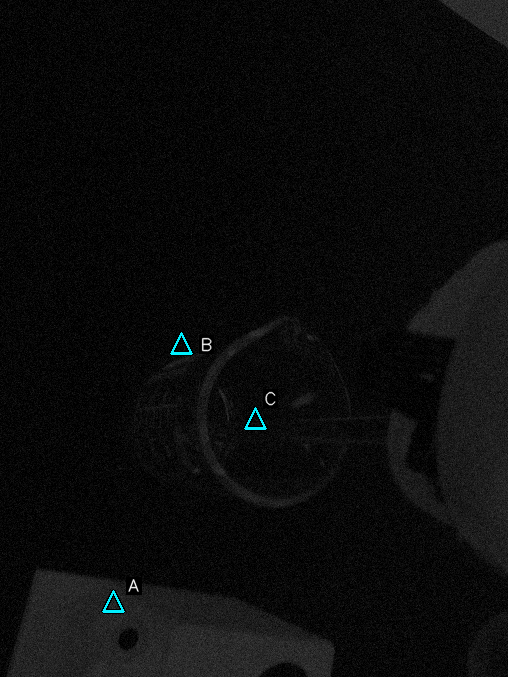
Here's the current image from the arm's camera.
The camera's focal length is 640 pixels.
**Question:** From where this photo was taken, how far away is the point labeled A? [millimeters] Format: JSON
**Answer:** {"answer_mm": 287}

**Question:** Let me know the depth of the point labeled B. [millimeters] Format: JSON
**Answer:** {"answer_mm": 337}

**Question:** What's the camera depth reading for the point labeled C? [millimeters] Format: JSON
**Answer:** {"answer_mm": 319}

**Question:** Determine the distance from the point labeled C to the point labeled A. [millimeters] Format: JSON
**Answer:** {"answer_mm": 104}

